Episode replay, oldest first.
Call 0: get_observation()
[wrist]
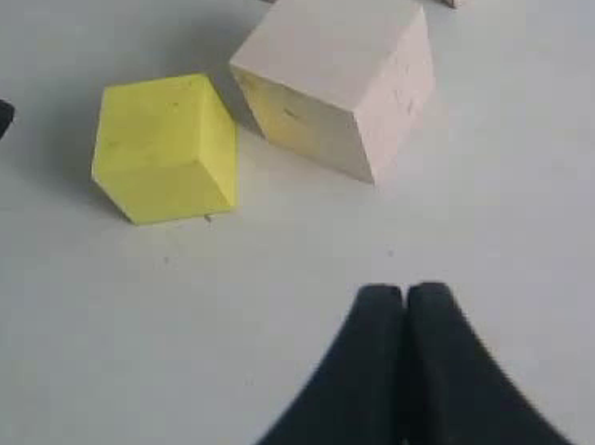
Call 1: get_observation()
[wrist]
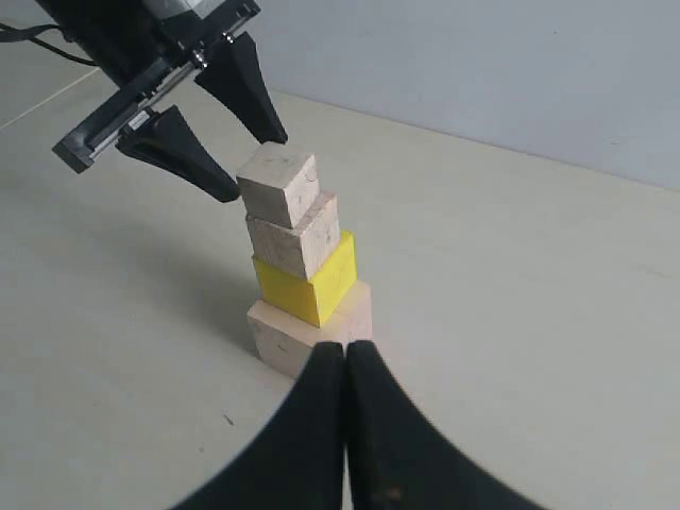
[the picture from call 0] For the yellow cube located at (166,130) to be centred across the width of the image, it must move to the right.
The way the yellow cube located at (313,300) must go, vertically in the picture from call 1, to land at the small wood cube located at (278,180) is up.
